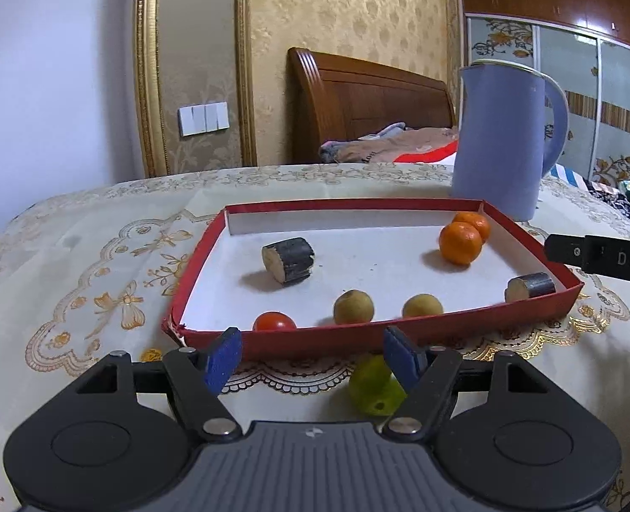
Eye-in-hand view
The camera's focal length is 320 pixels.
(1) Depth to the surface at column 83, row 305, please. (Unit: mm) Reply in plain English.
Solution: Maybe 238 mm.
(2) how far between the surface at column 146, row 415 and the surface at column 83, row 305
(Unit: mm) Reply in plain English.
Solution: About 255 mm.
(3) What distance separates the surface at column 61, row 220 from the camera? (Unit: mm) Reply in plain English.
Solution: Around 428 mm.
